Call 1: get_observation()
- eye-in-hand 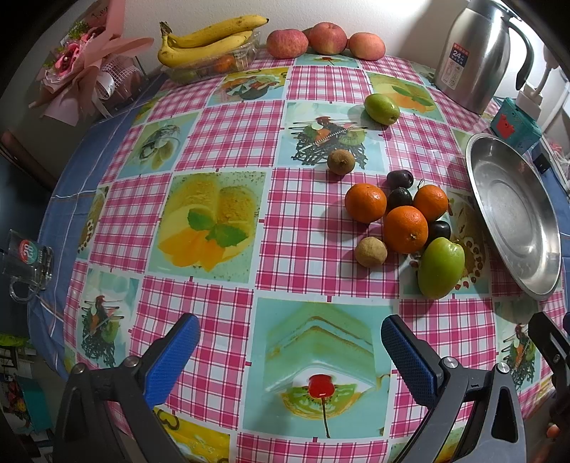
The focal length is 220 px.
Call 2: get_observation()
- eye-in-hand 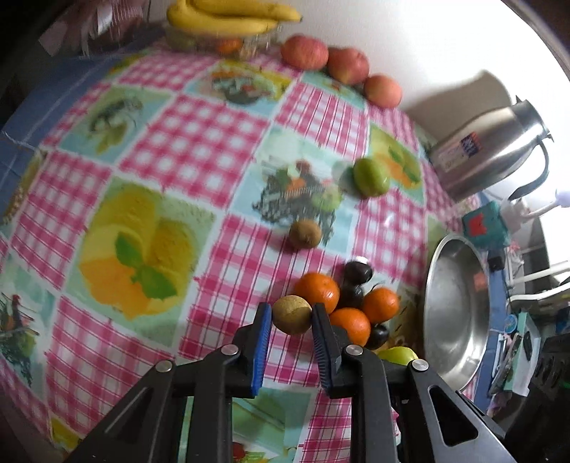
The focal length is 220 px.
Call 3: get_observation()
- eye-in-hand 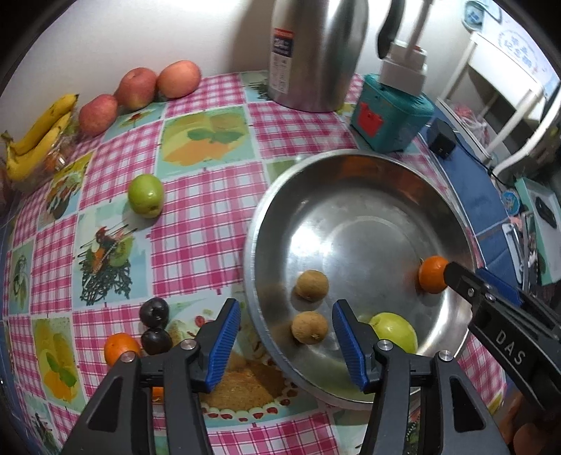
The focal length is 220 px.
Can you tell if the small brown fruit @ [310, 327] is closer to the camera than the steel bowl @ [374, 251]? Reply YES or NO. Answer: YES
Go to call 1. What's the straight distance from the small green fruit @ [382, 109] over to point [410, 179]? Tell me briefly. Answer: approx 10 cm
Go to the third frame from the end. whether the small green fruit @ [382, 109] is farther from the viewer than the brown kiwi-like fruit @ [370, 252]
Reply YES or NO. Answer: YES
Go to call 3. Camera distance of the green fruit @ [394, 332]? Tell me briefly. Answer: 13 cm or so.
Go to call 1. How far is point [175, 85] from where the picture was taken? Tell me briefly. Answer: About 31 cm.
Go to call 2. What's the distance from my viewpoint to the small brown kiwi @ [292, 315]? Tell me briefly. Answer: About 12 cm.
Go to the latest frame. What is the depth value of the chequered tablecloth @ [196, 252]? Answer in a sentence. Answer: That's 18 cm.
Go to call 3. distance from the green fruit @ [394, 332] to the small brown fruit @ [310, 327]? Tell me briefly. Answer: roughly 6 cm
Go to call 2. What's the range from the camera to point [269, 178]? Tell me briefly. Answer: 20 cm, roughly.
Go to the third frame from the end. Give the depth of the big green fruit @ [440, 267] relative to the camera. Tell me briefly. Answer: Roughly 14 cm from the viewpoint.
